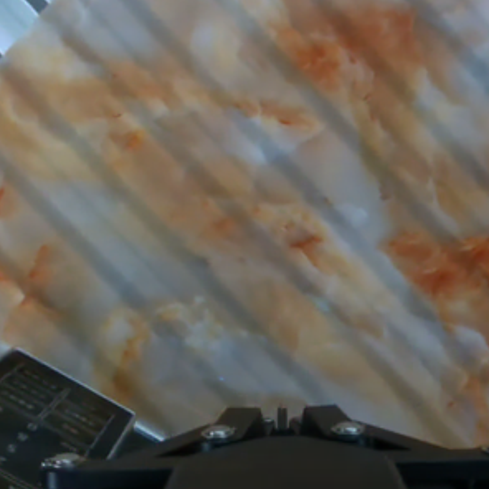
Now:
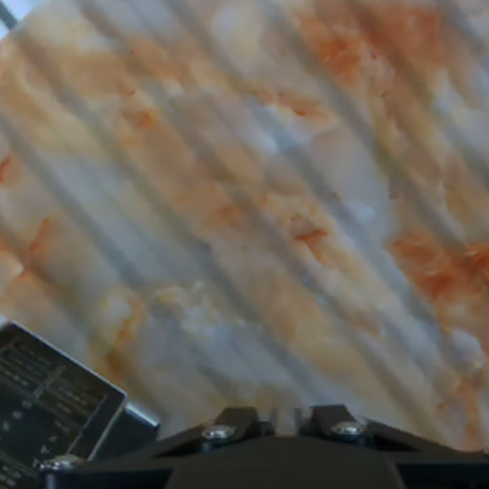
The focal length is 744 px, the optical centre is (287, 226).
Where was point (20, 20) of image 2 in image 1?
[3, 54]
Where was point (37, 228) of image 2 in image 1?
[35, 256]
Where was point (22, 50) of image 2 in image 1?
[7, 82]
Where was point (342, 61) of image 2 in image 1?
[322, 68]
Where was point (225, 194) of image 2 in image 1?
[217, 207]
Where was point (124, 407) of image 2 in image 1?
[132, 425]
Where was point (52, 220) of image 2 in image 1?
[49, 246]
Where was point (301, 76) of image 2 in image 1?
[283, 86]
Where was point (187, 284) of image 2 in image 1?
[187, 300]
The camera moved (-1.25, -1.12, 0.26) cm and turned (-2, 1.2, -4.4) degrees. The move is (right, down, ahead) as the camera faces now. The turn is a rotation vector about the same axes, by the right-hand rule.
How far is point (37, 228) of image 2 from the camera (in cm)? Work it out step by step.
Match in image 1: (35, 256)
Lens distortion: small
Without the rotation = (35, 256) rotated by (2, -1.2, 4.4) degrees = (17, 210)
Disparity in x = 17 - 37 = -20 px
Pixels from centre = 17 - 287 = -270 px
Depth = (focal length * move right - pixels from centre * move ahead) / disparity = (744 * (-1.25) - (-270) * 0.26) / (-20) = (-930 - (-70.2)) / (-20) = -859.8 / (-20) = 43.0 cm
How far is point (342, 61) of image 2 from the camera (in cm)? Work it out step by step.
Match in image 1: (322, 68)
Lens distortion: small
Without the rotation = (322, 68) rotated by (2, -1.2, 4.4) degrees = (320, 43)
Disparity in x = 320 - 342 = -22 px
Pixels from centre = 320 - 287 = 33 px
Depth = (focal length * move right - pixels from centre * move ahead) / disparity = (744 * (-1.25) - 33 * 0.26) / (-22) = (-930 - 8.58) / (-22) = -938.58 / (-22) = 42.7 cm
